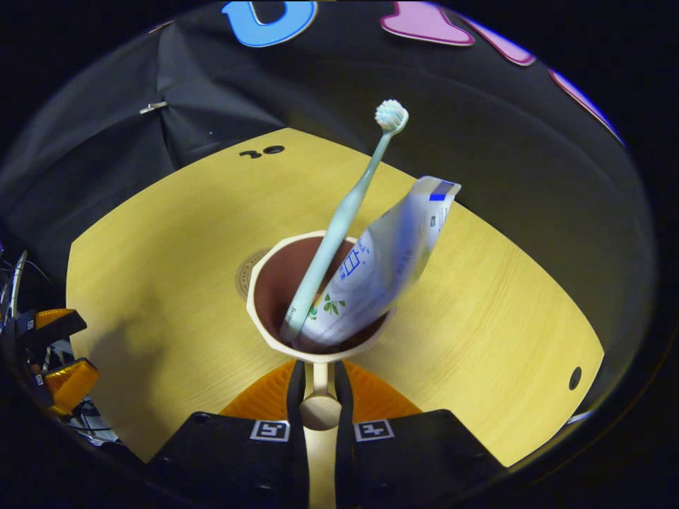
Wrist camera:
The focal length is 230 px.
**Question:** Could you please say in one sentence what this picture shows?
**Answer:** A wrist or gripper camera looks down at a cup with a toothbrush and a white tube in it, above a light wooden table.

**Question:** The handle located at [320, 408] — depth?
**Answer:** 8.3 cm.

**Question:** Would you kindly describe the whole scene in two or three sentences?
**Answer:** A cup with a pale rim and brown inside holds a pale green toothbrush and a white tube with blue and green printing. Beneath it is a light wooden tabletop, with dark fabric behind it and parts of colourful shapes at the top. Another device with orange parts is partly visible on the left.

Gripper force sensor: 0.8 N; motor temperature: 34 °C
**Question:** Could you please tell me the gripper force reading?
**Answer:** It is 0.8 N.

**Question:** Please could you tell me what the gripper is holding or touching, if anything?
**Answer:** The gripper is holding the cup by its handle.

